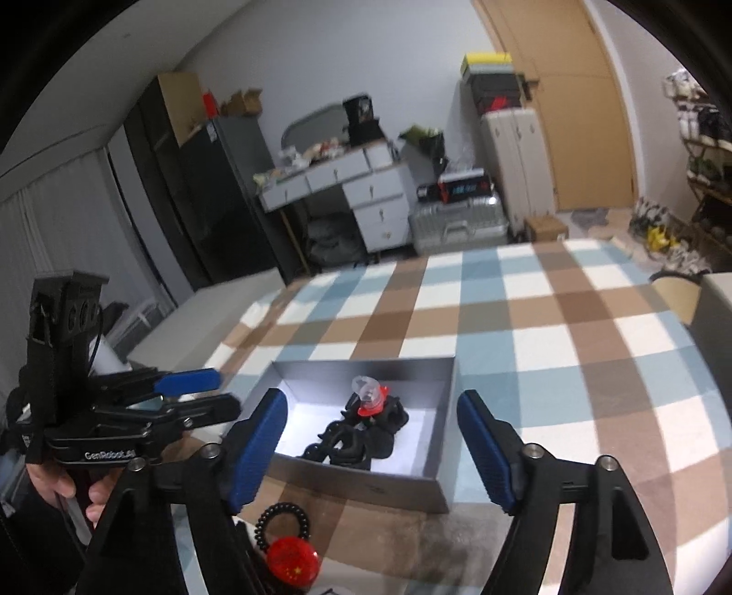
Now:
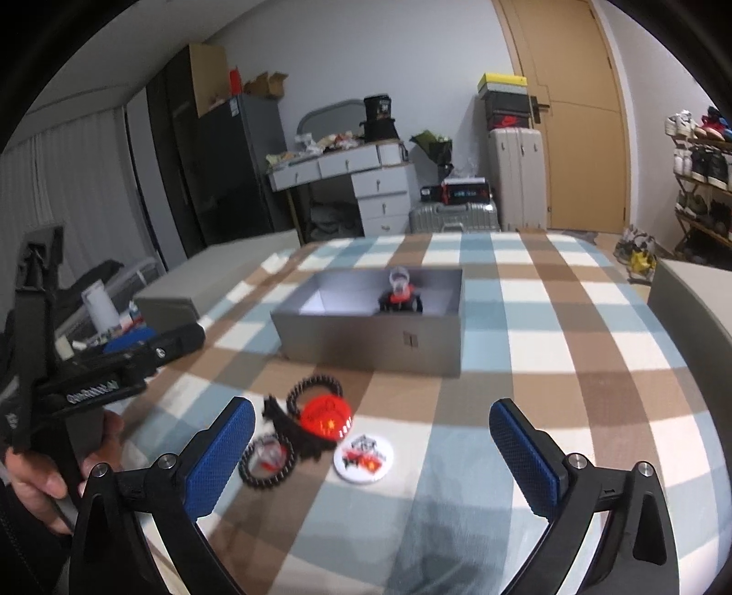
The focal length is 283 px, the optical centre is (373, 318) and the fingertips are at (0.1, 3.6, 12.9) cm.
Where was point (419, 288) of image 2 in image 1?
[401, 382]
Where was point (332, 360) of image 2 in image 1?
[302, 483]
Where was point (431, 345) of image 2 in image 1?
[403, 494]
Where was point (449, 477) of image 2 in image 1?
out of view
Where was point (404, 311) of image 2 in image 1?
[379, 428]
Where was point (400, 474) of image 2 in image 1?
out of view
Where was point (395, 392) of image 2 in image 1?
[368, 534]
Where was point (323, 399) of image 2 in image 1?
[287, 541]
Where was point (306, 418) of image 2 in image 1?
[271, 558]
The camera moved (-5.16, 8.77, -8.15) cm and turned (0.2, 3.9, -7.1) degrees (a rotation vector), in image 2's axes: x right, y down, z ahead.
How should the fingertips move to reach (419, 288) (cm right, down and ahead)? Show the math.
Same point in image 1: (401, 382)
Lens distortion: small
With the camera's turn undone = (401, 382) rotated by (-0.2, -3.9, 7.1) degrees = (374, 385)
Disparity in y = 385 - 288 = 97 px
Pixels from centre = 385 - 318 = 67 px
Depth = (focal length · move down - pixels from centre · move ahead) / disparity = (283 · 8.77 - 67 · (-8.15)) / 97 = (2481.91 - (-546.05)) / 97 = 3027.96 / 97 = 31.2 cm
Right of the camera = (x - centre x) · depth / focal length = (419 - 373) · 31.2 / 283 = 5.1 cm
Down from the camera = (y - centre y) · depth / focal length = (288 - 318) · 31.2 / 283 = -3.3 cm
Offset = (right, down, depth) - fingertips = (5.1, -3.3, 31.2) - (0.1, 3.6, 12.9) = (5.0, -6.9, 18.3) cm
Between the fingers? no
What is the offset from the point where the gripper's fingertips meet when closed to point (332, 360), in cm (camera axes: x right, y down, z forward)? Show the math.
Same point in image 1: (302, 483)
Lens distortion: too large to triangulate
Estimated depth ≈ 27.9 cm
Right of the camera ≈ -4.1 cm
Down from the camera ≈ 4.3 cm
Offset = (right, down, depth) - fingertips = (-4.1, 4.3, 27.9) - (0.1, 3.6, 12.9) = (-4.2, 0.7, 15.0) cm
Between the fingers? no
